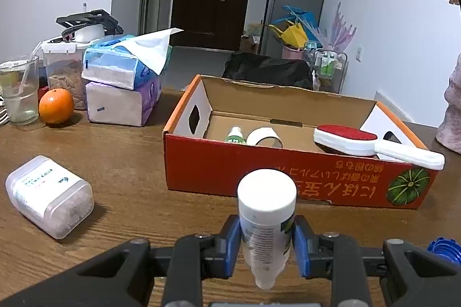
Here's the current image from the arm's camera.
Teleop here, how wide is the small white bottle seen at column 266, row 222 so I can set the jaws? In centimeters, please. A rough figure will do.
My estimate is 2 centimeters.

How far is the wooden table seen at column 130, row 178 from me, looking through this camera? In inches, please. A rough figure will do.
13 inches from the camera.

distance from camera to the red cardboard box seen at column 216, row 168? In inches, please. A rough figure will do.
It's 12 inches away.

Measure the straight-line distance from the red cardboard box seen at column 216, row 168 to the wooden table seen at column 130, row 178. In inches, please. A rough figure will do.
My estimate is 4 inches.

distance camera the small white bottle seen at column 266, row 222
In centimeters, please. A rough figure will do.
The depth is 12 centimeters.

